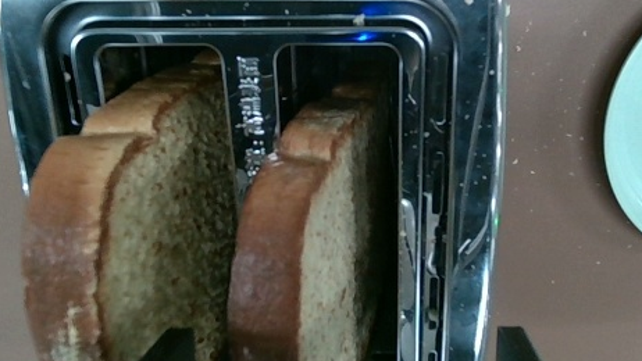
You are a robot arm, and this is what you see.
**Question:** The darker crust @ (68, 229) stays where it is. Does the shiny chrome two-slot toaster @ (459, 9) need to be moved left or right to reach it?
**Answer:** left

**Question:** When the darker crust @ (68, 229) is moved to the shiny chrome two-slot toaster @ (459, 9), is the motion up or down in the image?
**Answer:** up

